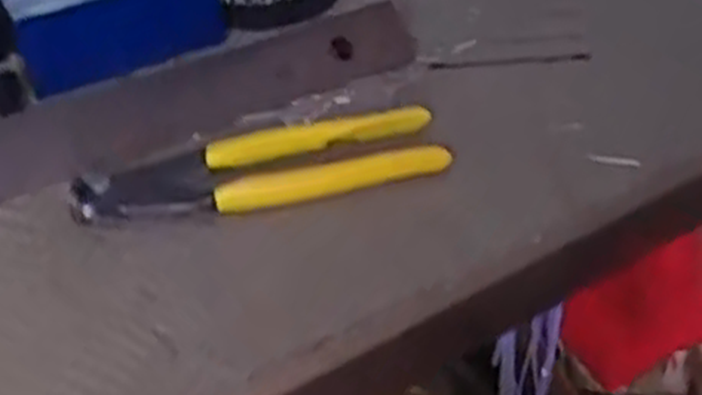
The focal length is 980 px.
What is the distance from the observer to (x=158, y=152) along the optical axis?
48.4cm

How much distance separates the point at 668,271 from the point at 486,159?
1.172 feet

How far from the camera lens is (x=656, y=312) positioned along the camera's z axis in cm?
79.1

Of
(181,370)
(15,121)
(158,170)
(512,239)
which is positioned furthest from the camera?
(15,121)

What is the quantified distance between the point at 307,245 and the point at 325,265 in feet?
0.042

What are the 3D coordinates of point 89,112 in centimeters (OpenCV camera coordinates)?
(-13.4, -4.4, 51.3)

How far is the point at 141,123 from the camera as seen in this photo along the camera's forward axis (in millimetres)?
502

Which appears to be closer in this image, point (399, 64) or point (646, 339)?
point (399, 64)

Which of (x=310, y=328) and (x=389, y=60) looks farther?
(x=389, y=60)

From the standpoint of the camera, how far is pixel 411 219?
427mm

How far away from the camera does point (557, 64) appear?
517 mm

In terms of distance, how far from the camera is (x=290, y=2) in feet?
1.939

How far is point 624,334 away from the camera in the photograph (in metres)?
0.814

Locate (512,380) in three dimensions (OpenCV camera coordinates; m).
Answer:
(0.164, 0.186, 0.994)

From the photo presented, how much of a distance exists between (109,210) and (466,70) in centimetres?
19.9

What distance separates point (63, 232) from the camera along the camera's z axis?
434 millimetres

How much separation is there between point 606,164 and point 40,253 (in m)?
0.252

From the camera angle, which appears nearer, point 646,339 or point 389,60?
point 389,60

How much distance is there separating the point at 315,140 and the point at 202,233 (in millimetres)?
77

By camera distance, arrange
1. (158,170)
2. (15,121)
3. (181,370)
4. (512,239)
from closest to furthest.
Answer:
(181,370), (512,239), (158,170), (15,121)

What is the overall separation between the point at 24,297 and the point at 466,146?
204mm

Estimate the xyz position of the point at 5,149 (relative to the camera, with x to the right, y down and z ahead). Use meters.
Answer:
(-0.170, -0.024, 0.494)

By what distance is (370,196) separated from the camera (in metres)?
0.437
